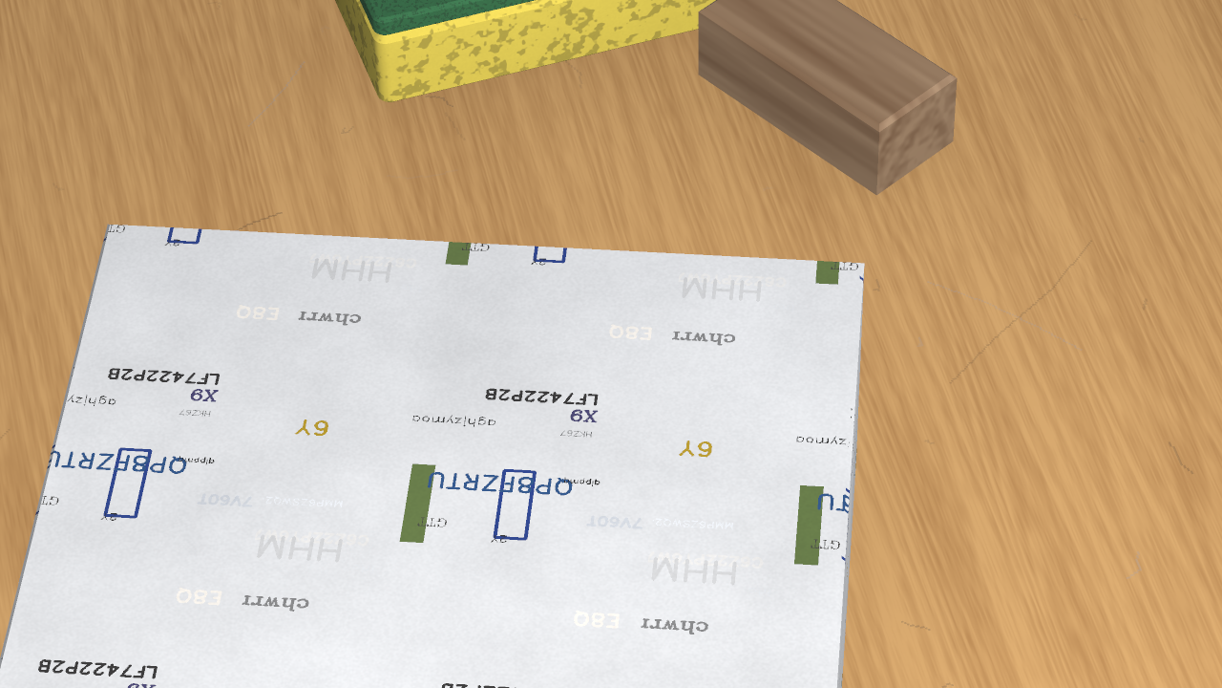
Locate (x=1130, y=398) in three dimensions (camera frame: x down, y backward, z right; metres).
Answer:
(0.013, -0.979, 0.123)

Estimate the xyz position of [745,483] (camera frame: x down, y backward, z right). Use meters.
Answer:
(0.029, -0.872, 0.028)

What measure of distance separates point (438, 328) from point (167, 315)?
0.197 ft

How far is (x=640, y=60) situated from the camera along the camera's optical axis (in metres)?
1.065

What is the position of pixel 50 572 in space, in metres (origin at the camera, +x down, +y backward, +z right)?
(0.047, -0.858, -0.117)

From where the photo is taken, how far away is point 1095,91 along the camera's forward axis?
3.458ft

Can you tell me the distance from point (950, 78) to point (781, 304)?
0.136 meters

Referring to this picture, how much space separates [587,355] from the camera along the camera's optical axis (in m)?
0.899

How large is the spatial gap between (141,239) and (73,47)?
15.8 centimetres

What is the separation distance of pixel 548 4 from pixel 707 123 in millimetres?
51

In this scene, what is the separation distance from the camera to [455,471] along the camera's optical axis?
87.6 cm

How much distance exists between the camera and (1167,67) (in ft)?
3.478

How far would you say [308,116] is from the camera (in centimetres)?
105.2

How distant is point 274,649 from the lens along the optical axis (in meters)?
0.842

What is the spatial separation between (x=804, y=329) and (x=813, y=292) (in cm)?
1.1

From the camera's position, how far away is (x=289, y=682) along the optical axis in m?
0.836

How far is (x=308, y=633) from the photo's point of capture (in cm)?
84.5

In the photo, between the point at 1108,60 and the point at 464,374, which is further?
the point at 1108,60

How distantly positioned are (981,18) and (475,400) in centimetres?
24.3
